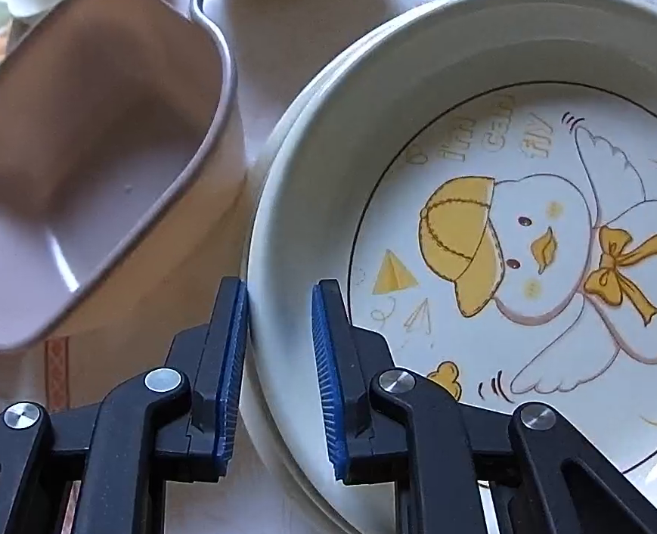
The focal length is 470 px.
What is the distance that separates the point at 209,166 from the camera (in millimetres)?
123

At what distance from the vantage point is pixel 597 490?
0.193ft

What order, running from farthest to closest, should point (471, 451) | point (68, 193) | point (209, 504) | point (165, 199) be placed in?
point (68, 193) > point (209, 504) > point (165, 199) > point (471, 451)

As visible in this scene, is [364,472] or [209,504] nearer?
[364,472]

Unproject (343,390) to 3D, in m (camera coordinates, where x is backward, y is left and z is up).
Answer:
(-0.081, -0.003, -0.022)

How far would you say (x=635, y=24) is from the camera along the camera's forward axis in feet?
0.365

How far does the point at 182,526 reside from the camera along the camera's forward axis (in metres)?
0.158

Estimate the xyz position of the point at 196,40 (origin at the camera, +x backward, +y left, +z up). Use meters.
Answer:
(-0.147, 0.046, 0.080)

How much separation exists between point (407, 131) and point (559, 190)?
0.174 feet

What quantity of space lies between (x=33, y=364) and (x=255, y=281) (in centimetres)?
15.3

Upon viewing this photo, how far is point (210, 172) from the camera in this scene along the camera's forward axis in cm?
12.6

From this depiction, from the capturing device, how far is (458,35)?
0.132 metres

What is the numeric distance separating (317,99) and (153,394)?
0.302ft

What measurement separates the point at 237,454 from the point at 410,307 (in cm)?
8.4

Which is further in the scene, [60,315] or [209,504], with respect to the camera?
[209,504]

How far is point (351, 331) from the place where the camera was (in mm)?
100

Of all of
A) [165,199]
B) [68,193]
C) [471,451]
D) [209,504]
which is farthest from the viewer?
[68,193]

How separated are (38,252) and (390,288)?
16.8 cm

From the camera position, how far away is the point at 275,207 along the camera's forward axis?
0.125 meters

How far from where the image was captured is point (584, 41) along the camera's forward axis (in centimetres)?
12.4

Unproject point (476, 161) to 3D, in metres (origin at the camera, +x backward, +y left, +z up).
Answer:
(-0.140, -0.047, 0.032)

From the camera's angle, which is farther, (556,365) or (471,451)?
(556,365)

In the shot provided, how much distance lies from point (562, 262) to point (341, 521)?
0.092 meters
